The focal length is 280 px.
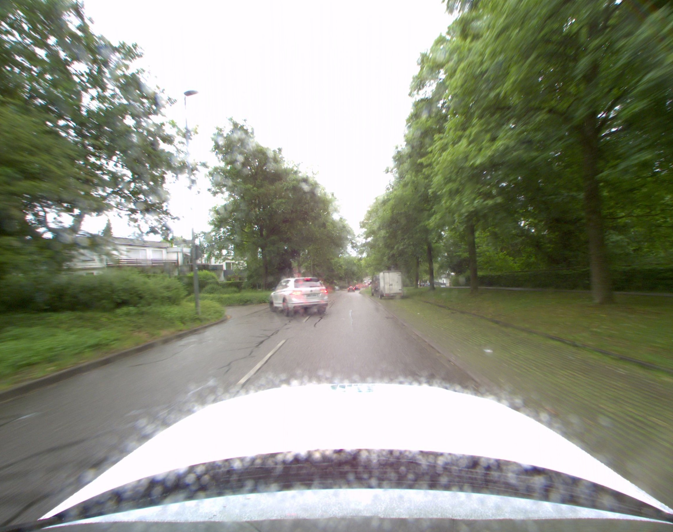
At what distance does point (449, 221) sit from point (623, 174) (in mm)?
4585

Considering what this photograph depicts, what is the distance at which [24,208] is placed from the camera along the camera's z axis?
6.68 m

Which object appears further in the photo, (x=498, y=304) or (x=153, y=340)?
(x=498, y=304)

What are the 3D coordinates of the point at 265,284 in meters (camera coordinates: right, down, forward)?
(-6.92, 1.86, 28.43)

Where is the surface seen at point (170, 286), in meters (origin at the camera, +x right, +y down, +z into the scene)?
(-6.94, 0.86, 12.20)

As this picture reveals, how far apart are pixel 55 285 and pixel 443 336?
11869 millimetres

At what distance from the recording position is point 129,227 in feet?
52.2

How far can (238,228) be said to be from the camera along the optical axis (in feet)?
90.5

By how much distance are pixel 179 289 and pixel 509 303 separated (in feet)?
44.9

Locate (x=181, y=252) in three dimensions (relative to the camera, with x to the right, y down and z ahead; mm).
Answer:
(-22253, -1839, 42159)

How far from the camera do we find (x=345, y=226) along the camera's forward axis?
99.3 feet

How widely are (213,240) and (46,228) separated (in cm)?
1918

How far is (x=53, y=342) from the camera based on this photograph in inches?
235

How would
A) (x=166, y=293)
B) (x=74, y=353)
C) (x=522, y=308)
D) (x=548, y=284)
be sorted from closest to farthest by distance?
(x=74, y=353) → (x=522, y=308) → (x=166, y=293) → (x=548, y=284)

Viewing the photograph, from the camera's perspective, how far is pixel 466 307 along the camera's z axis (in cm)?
1125

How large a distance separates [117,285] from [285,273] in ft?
75.2

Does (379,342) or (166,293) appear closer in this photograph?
(379,342)

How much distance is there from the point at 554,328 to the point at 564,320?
793mm

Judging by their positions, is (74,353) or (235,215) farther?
(235,215)

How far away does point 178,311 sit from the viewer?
422 inches

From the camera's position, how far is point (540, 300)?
31.4ft

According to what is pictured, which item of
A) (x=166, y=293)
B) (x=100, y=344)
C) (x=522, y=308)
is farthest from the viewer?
(x=166, y=293)

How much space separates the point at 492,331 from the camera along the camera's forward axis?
7144mm
